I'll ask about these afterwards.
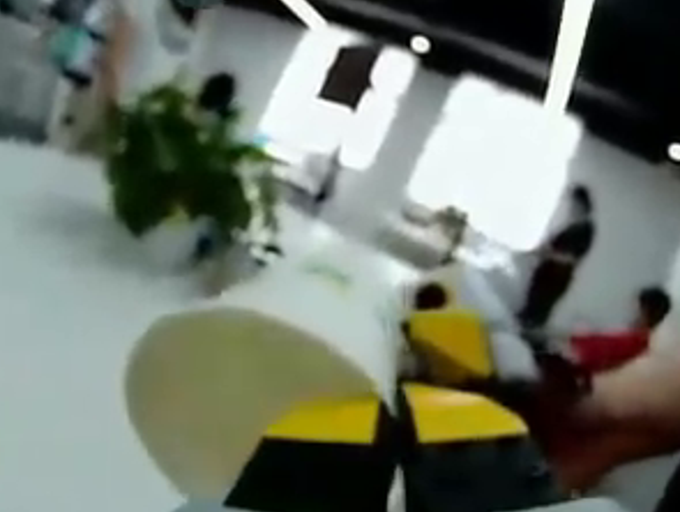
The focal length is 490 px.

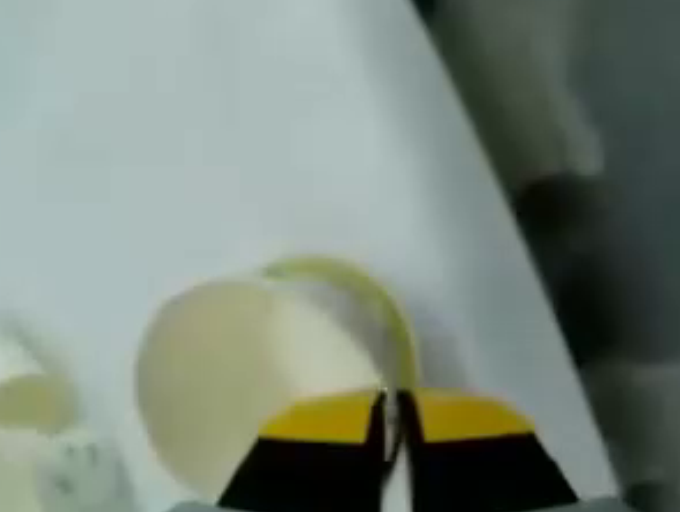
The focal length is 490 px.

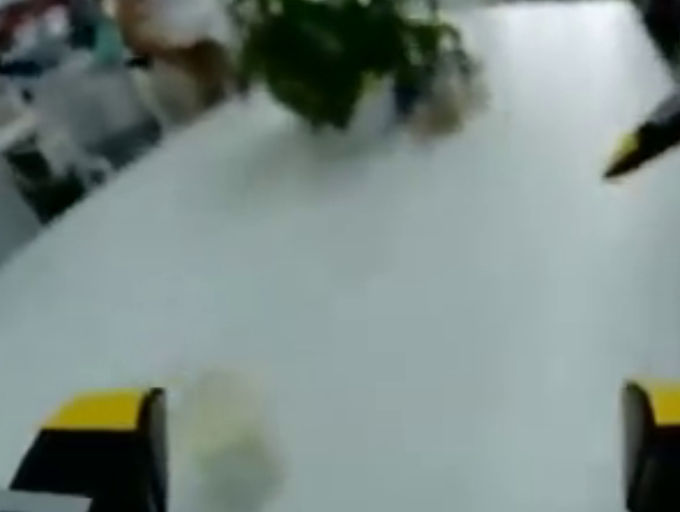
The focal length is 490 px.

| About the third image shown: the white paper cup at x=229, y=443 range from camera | 307 millimeters. |
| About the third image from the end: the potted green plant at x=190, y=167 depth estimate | 771 millimeters. |
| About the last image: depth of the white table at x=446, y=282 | 502 millimeters. |
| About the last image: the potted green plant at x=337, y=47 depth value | 687 millimeters. |
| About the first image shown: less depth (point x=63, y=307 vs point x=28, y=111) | Point x=63, y=307. |
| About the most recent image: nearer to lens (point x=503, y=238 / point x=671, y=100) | Point x=671, y=100. |
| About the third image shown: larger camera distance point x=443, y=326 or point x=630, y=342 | Point x=443, y=326. |
